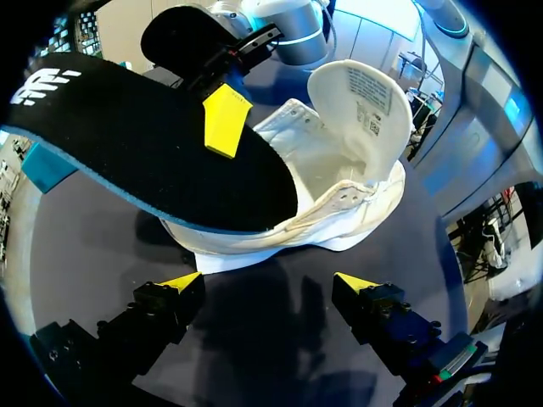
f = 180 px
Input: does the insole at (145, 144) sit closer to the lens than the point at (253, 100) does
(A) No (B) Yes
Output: (B) Yes
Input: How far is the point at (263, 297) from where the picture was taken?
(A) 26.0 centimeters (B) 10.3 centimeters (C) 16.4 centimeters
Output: (C) 16.4 centimeters
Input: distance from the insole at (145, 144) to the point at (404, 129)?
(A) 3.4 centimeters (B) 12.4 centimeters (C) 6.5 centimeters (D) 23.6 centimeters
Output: (B) 12.4 centimeters
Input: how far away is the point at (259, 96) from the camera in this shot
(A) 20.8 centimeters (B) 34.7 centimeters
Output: (B) 34.7 centimeters
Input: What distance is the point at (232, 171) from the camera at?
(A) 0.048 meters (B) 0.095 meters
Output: (B) 0.095 meters
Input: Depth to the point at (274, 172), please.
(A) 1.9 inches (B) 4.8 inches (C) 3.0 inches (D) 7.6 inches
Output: (B) 4.8 inches
